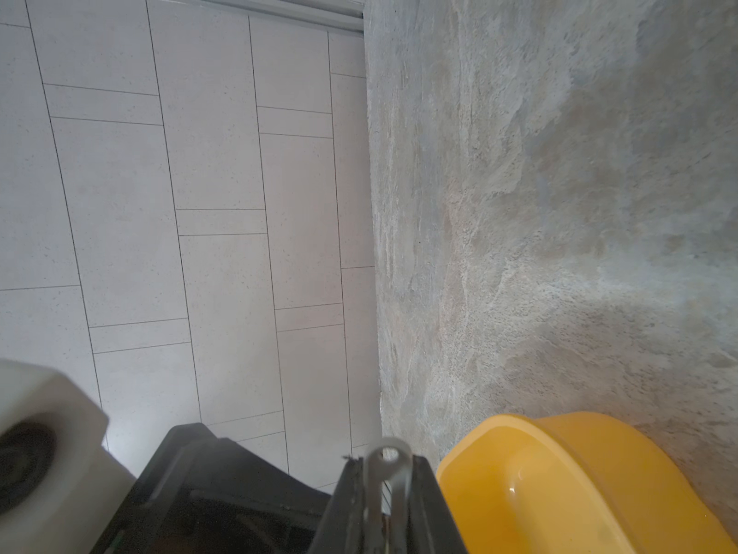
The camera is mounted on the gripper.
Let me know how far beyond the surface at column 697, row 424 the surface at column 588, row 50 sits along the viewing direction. 4.1 centimetres.
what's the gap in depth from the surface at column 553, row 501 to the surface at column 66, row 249 27.8 centimetres.
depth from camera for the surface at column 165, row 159 50.9 centimetres.
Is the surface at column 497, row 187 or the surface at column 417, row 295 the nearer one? The surface at column 497, row 187.
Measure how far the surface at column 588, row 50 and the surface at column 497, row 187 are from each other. 9.4 centimetres.
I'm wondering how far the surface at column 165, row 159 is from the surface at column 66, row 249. 18.6 centimetres.
